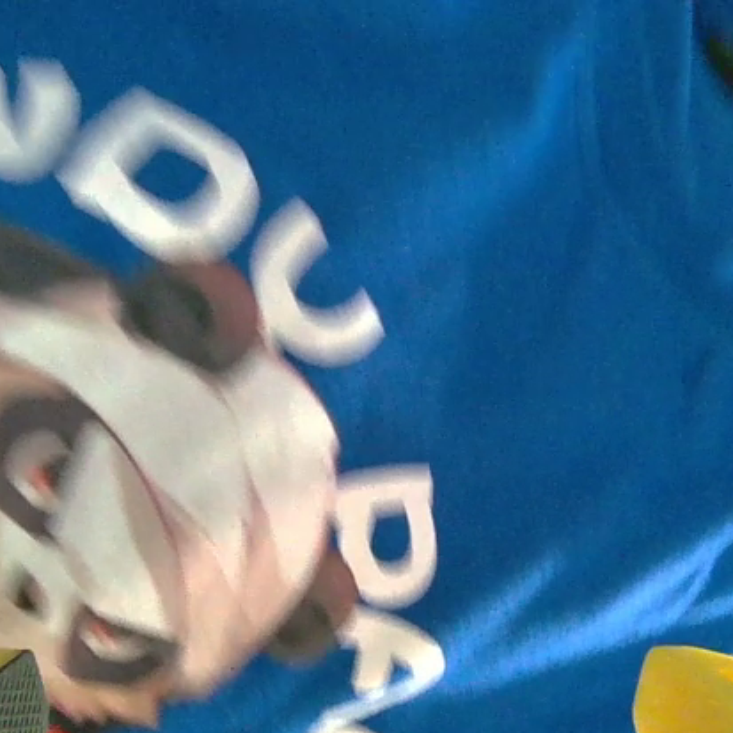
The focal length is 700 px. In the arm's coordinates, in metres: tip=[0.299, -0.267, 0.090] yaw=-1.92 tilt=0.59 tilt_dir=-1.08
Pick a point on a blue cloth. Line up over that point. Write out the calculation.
Blue cloth: at (620, 267)
Spot straight below the gripper: (241, 599)
Error right in the picture ≈ 0.099 m
Error up in the picture ≈ 0.071 m
Picture right, in the arm's axes = (cos(yaw), sin(yaw)) = (cos(-1.92), sin(-1.92)) = (-0.342, -0.940)
Picture up, in the arm's axes = (-sin(yaw), cos(yaw)) = (0.940, -0.342)
Move = error right × picture right + error up × picture up = 0.099 × (-0.342, -0.940) + 0.071 × (0.940, -0.342) = (0.033, -0.117) m
Target = tip + move = (0.299, -0.267) + (0.033, -0.117) = (0.332, -0.384) m
Distance to move = √(0.033² + (-0.117)²) = 0.122 m
Lined up already (within 0.02 m)? 0.122 ≥ 0.02, so no
